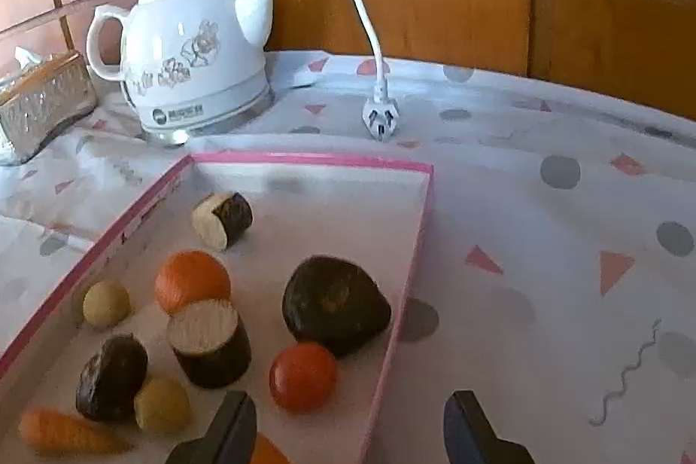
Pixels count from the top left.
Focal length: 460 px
Prompt: Please tell me the depth of the tray at (357, 208) as seen from the camera. (in m) Number only.
Response: 0.301

Prompt: Please work out how wide the dark cut fruit chunk at (335, 306) is. (in m) Number only.
Response: 0.044

